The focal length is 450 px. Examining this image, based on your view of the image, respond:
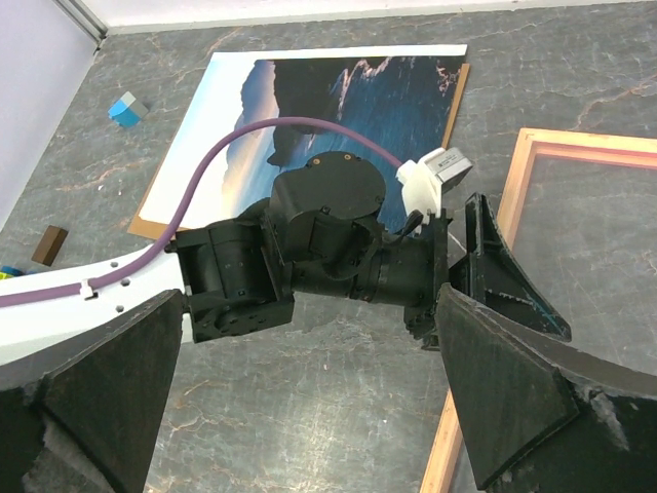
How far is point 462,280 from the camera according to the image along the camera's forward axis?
31.8cm

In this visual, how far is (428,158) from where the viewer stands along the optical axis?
38.1 centimetres

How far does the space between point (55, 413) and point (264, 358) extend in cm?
42.2

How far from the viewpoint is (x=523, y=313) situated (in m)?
0.316

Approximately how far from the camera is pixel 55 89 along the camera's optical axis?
33.58 inches

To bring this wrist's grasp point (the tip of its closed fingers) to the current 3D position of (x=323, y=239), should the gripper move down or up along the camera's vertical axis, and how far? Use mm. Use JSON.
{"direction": "up", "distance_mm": 21}

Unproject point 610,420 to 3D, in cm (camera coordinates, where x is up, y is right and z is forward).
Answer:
(-2.5, 4.0, 6.3)

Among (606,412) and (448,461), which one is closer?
(606,412)

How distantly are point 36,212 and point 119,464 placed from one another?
76.4 centimetres

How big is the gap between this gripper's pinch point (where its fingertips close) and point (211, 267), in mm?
167

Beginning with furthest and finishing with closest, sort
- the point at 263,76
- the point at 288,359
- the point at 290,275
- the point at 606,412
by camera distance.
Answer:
1. the point at 263,76
2. the point at 288,359
3. the point at 290,275
4. the point at 606,412

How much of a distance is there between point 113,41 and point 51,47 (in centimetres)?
12.1

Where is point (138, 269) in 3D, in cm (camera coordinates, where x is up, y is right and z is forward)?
(-1.5, -12.7, 29.0)

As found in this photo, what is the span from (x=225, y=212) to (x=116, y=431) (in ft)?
1.630

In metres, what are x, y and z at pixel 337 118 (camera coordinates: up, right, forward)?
(0.165, 0.011, 0.574)

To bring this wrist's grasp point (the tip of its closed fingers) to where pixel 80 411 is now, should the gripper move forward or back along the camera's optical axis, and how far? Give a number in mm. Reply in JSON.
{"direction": "back", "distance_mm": 67}

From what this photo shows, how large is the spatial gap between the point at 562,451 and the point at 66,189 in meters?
0.801

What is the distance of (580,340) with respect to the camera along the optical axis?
15.50 inches

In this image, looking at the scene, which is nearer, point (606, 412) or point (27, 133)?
point (606, 412)

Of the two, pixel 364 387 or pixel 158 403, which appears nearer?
pixel 158 403

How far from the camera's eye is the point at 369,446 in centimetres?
41.7

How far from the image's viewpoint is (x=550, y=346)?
0.310ft

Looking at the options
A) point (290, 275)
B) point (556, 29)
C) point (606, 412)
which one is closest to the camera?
point (606, 412)

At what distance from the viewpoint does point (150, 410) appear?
11.7cm

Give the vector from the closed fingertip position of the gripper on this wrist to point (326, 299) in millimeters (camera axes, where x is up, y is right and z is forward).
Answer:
(-41, 5, 338)

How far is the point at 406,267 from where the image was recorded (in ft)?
1.091

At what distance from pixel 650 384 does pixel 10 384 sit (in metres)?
0.103
